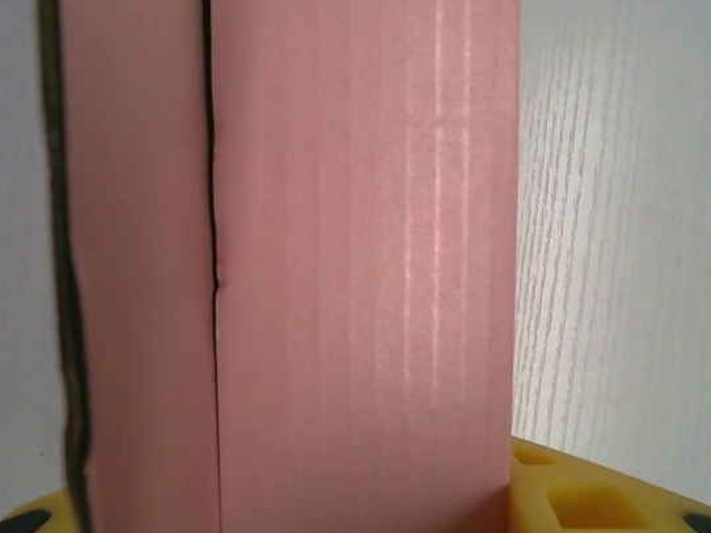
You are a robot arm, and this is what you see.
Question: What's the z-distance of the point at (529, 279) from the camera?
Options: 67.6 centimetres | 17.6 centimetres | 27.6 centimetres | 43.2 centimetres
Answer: 17.6 centimetres

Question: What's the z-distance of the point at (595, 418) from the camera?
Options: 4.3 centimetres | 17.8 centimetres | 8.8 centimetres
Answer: 17.8 centimetres

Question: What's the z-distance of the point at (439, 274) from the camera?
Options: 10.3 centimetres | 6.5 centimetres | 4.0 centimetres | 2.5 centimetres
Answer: 6.5 centimetres

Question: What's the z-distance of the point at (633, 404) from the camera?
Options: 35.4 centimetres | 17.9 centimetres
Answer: 17.9 centimetres

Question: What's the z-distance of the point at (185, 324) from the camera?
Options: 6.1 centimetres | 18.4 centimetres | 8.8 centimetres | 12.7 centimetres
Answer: 6.1 centimetres

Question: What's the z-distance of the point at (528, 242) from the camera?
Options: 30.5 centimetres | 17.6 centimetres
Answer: 17.6 centimetres

